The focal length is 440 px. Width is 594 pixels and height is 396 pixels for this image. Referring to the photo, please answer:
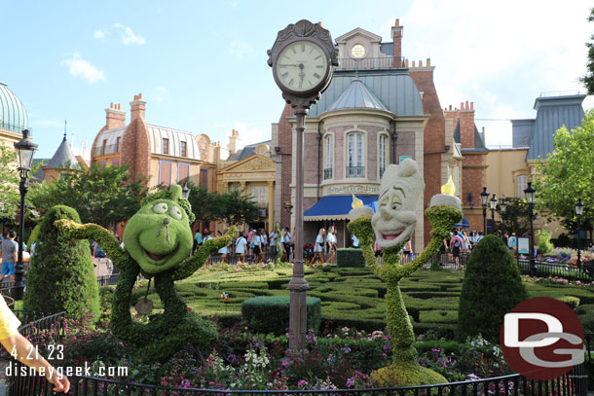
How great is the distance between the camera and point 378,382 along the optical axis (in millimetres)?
4090

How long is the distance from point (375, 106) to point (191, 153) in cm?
2355

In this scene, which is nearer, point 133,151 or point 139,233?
point 139,233

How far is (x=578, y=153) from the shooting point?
27500mm

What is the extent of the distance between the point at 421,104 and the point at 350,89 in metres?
4.26

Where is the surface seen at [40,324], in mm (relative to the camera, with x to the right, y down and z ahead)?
(-3297, 1627, 5715)

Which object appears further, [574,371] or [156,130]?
[156,130]

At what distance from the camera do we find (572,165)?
27.5 metres

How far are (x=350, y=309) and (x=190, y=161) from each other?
36.1 metres

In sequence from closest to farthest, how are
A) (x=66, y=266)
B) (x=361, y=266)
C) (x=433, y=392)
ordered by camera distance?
1. (x=433, y=392)
2. (x=66, y=266)
3. (x=361, y=266)

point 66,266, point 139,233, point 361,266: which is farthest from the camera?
point 361,266

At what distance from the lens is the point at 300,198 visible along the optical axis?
5.61m

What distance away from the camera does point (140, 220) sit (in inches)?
191

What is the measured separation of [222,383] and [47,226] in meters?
4.25

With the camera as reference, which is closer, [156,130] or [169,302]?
[169,302]

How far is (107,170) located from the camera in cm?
2773

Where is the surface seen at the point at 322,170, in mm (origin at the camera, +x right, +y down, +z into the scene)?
(1450, -1533, 25000)

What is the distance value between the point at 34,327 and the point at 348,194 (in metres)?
19.4

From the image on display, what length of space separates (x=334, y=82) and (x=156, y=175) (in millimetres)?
19707

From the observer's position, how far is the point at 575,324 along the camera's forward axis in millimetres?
5500

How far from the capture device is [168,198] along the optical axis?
539 centimetres

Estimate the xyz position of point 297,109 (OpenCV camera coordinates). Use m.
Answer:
(0.01, -1.14, 5.73)

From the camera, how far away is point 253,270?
15.4 metres
